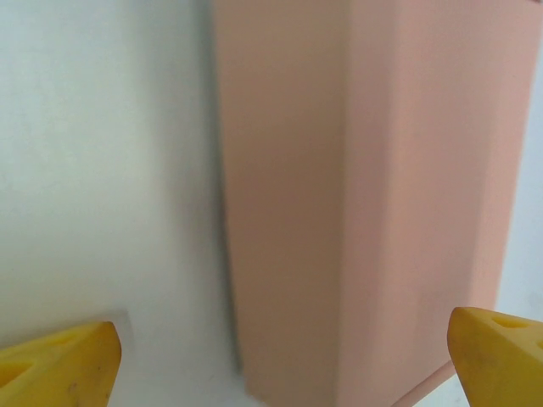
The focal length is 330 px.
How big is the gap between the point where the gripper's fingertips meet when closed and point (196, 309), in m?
0.034

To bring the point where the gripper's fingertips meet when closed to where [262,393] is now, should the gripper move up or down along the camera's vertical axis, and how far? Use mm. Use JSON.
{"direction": "down", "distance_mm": 33}

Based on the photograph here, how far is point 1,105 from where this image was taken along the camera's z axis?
0.074 metres

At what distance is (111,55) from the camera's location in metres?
0.084

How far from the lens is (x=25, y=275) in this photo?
83mm

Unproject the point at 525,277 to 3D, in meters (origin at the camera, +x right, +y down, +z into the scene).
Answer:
(0.226, 0.067, 0.293)

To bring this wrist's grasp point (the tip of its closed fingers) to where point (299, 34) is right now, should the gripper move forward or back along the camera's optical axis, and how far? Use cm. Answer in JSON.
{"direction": "back", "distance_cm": 2.2}

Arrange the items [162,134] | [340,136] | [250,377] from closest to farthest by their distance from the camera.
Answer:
[340,136], [162,134], [250,377]

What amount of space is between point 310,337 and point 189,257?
0.046 m

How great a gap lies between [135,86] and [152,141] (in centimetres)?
1.5

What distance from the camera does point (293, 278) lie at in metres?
0.093

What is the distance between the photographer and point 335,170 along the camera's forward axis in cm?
7.7

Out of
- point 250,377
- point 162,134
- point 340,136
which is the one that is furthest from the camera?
point 250,377

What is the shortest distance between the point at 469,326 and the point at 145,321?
0.305 ft

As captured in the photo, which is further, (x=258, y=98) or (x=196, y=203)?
(x=196, y=203)

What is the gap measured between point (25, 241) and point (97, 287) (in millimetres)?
22

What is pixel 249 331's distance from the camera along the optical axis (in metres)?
0.112

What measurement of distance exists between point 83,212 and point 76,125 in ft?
0.075

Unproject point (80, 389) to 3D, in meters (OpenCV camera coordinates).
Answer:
(-0.046, 0.044, 0.077)

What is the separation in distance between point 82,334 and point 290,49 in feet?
0.278

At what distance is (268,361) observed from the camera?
111 millimetres

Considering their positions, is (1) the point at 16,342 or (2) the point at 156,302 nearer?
(1) the point at 16,342

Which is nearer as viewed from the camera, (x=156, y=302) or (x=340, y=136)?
(x=340, y=136)

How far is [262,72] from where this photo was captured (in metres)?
0.080

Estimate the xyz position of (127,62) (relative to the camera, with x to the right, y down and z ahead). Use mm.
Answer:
(-38, -37, 87)

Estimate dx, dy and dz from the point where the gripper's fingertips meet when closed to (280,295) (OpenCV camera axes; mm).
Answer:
(1, -8, 4)

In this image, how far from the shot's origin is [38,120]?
7.8 centimetres
